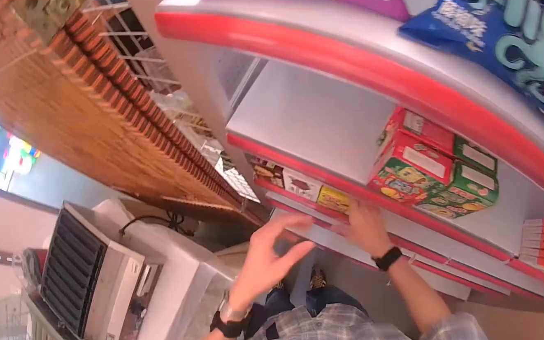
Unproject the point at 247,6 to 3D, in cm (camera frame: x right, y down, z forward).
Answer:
(-2.2, -14.6, 19.1)

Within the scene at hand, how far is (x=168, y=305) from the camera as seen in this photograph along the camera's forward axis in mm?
618

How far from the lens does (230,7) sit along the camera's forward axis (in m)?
0.194

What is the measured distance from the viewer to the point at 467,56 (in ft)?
0.487

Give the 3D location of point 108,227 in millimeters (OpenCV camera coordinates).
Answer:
(-499, 174, 645)

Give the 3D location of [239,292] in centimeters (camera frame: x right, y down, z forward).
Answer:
(-4.9, 18.2, 34.6)

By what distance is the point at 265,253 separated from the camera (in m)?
0.343

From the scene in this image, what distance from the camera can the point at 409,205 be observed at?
39.6cm

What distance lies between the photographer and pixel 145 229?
681 millimetres

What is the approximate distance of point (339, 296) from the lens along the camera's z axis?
2.320 ft

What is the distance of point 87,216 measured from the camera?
0.713m

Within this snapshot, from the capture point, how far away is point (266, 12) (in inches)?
7.31
